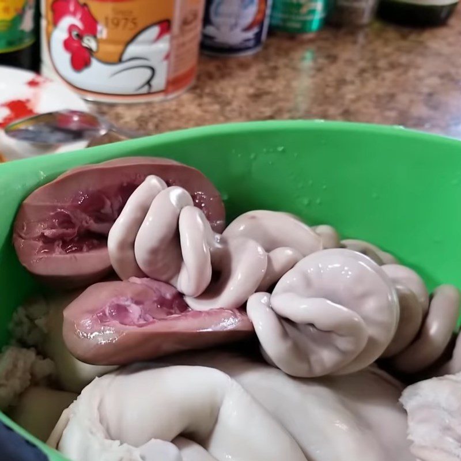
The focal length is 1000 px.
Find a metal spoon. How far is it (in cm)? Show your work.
Location: (63, 128)
Edge pixels: (4, 129), (144, 135)
Size in pixels = √((144 - 4)² + (135 - 129)²) = 140 px
True size ≈ 9.6 cm
Distance from the camera = focal length · true size / size in pixels = 1000 · 9.6 / 140 = 68.6 cm
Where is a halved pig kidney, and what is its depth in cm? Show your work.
Location: (91, 215)
Edge pixels: (16, 250), (198, 170)
Size in pixels = √((198 - 16)² + (250 - 170)²) = 199 px
True size ≈ 10.6 cm
Distance from the camera = focal length · true size / size in pixels = 1000 · 10.6 / 199 = 53.3 cm
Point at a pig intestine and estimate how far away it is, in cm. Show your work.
Location: (303, 294)
Edge pixels: (116, 222), (448, 343)
Size in pixels = √((448 - 116)² + (343 - 222)²) = 353 px
True size ≈ 18.2 cm
Distance from the camera = focal length · true size / size in pixels = 1000 · 18.2 / 353 = 51.6 cm
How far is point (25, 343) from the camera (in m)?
0.528
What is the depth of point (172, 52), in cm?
75.6
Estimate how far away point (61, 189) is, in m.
0.531
